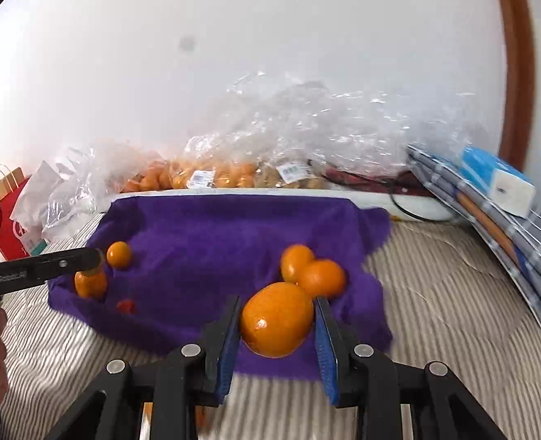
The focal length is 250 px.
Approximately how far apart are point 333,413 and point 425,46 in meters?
0.556

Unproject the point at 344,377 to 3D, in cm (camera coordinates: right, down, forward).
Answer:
(2.2, 4.7, 6.3)

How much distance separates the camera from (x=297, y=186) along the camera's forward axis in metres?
0.362

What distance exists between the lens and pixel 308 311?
10.6 centimetres

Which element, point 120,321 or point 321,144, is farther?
point 321,144

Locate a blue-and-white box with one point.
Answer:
[497, 181]

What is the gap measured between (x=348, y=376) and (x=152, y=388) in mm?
62

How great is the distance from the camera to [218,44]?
380 millimetres

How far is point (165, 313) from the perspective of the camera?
216 mm

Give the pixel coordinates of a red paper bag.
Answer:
(5, 222)

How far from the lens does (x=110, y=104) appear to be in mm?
454

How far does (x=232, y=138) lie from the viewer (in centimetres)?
43.9

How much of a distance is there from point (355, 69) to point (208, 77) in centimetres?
26.9

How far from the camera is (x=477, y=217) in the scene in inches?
8.74

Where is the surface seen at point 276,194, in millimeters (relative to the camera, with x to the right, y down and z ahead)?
(7, -34, 330)

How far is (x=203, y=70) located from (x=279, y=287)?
453 millimetres

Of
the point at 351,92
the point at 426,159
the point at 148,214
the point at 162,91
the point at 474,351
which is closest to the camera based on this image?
the point at 474,351

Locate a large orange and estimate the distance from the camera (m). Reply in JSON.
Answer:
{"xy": [276, 321], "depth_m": 0.099}

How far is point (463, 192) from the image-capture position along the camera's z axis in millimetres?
241

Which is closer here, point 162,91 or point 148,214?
point 148,214

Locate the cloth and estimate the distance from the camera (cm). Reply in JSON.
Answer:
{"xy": [211, 226], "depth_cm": 33.0}
